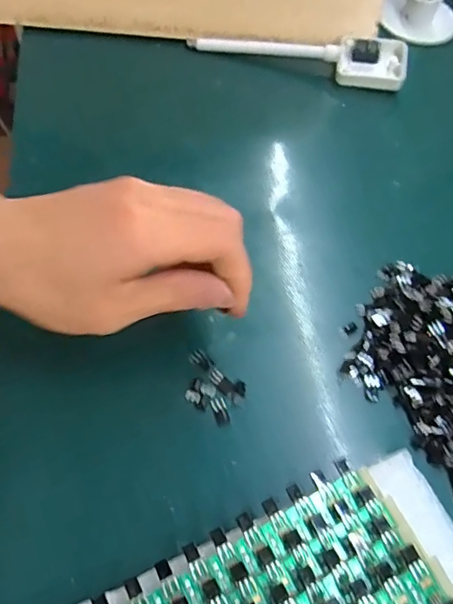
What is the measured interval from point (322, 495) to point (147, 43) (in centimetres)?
34.4

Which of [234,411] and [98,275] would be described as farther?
[234,411]

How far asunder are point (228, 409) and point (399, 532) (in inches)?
3.51

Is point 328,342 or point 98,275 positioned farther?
point 328,342

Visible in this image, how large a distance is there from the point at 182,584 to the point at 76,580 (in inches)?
1.70

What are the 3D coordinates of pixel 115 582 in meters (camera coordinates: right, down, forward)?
(-0.043, 0.109, 0.196)

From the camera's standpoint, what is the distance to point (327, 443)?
240mm

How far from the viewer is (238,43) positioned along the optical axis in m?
0.387

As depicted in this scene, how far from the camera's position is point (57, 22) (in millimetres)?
385

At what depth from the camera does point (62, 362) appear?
25.0 centimetres

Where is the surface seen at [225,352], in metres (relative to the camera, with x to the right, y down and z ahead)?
(-0.001, 0.026, 0.261)

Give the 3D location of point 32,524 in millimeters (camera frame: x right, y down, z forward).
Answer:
(-81, 93, 210)

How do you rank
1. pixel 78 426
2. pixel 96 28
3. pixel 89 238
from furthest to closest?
pixel 96 28 → pixel 78 426 → pixel 89 238

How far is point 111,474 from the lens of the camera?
22.7cm

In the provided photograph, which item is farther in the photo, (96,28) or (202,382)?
(96,28)

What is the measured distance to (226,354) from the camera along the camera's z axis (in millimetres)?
261

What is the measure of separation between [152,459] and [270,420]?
0.191 feet

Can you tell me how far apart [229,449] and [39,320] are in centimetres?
10.2

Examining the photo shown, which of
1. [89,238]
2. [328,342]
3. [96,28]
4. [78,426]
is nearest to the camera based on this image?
[89,238]

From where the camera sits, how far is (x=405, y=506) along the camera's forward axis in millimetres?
217

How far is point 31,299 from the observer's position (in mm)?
209

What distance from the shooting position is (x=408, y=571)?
0.620 feet

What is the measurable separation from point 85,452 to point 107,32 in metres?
0.316
